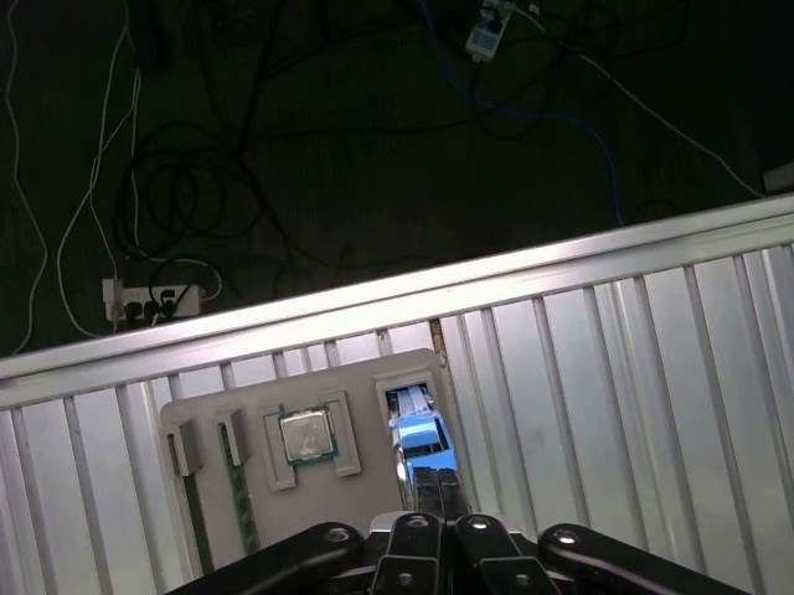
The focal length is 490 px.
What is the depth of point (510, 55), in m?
1.213
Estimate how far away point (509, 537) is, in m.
0.109
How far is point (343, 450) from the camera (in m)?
0.347
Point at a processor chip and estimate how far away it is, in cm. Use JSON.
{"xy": [307, 434], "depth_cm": 34.4}
